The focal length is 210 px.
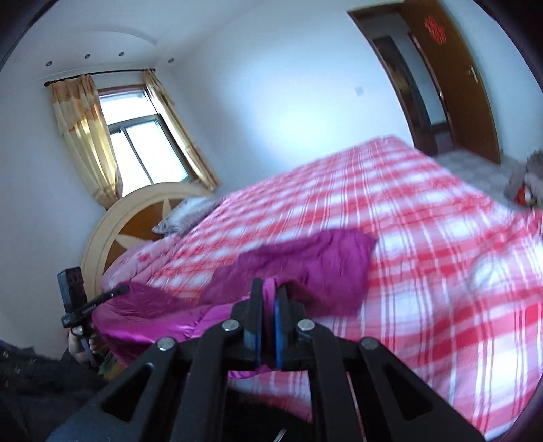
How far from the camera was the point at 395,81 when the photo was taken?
1.559 metres

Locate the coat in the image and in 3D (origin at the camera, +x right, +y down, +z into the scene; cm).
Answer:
(305, 262), at (9.4, 7.0, 46.7)

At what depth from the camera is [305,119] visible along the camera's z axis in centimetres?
221.4

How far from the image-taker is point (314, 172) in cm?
125.6

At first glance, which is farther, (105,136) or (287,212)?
(105,136)

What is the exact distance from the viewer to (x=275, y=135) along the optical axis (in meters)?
2.440

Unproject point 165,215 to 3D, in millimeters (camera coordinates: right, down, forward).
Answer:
(-923, -151, 1769)

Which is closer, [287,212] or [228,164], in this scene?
[287,212]

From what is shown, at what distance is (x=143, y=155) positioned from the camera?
71.83 inches

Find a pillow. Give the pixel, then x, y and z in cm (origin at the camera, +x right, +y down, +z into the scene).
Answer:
(190, 214), at (-62.1, -14.1, 165.5)

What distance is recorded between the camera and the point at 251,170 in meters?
2.799

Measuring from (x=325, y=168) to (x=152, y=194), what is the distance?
1472 millimetres

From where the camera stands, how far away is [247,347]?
7.6 cm

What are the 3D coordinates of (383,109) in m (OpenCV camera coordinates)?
(1.378, -1.419, 1.818)

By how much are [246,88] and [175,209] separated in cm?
177.0

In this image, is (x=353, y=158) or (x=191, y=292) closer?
(x=191, y=292)

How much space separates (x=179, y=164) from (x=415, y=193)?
2395 mm

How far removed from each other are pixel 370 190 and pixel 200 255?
79.0 cm

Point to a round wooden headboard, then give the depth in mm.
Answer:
(136, 221), 1497 mm

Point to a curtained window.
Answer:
[136,143]

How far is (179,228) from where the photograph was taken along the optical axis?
4.920 feet
